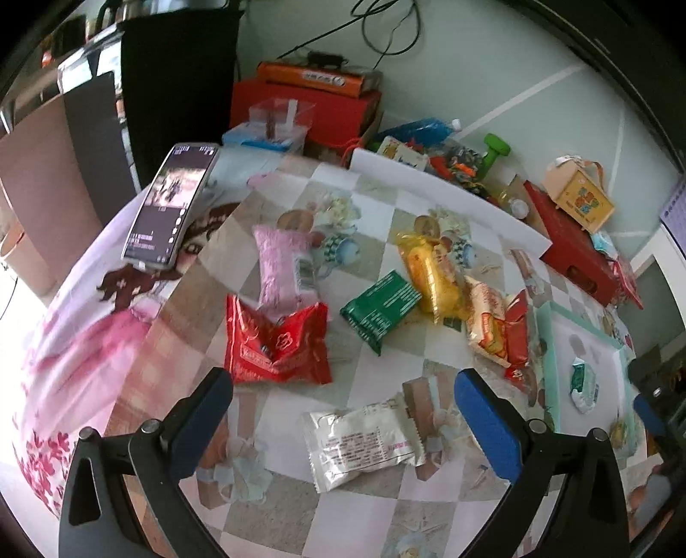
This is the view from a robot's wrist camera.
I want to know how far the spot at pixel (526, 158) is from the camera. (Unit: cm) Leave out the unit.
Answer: 51.0
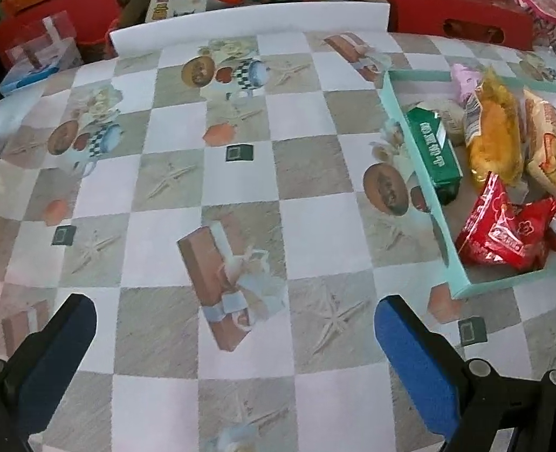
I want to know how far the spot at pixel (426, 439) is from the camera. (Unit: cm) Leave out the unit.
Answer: 16.8
